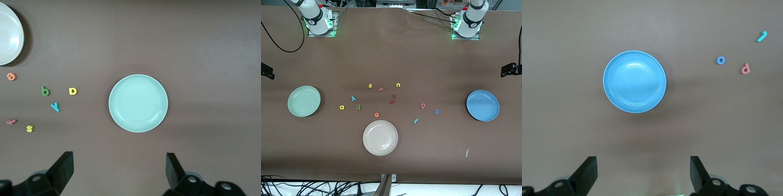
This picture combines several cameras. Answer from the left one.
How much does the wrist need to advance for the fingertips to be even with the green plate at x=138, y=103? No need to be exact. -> about 387 millimeters
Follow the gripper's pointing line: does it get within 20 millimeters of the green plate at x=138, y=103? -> nope
